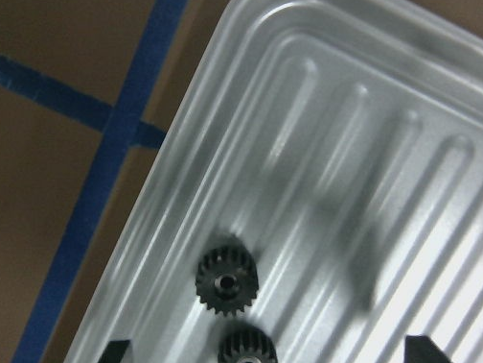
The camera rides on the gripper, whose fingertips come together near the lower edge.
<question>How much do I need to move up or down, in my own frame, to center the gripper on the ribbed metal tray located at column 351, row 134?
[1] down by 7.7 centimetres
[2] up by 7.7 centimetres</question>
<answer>2</answer>
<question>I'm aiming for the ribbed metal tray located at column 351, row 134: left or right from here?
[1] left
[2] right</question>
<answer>2</answer>
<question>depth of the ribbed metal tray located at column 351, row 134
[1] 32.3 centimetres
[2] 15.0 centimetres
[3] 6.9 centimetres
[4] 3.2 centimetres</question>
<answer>2</answer>
